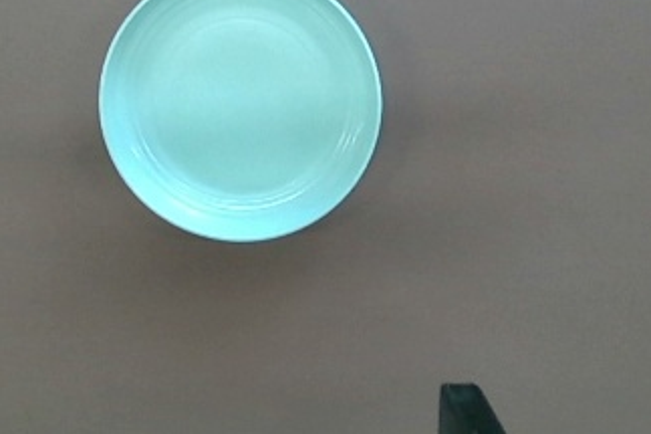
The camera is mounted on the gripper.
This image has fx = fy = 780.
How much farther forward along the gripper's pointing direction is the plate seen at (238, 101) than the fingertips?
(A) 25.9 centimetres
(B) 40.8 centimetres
B
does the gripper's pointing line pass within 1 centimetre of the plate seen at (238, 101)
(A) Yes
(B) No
B
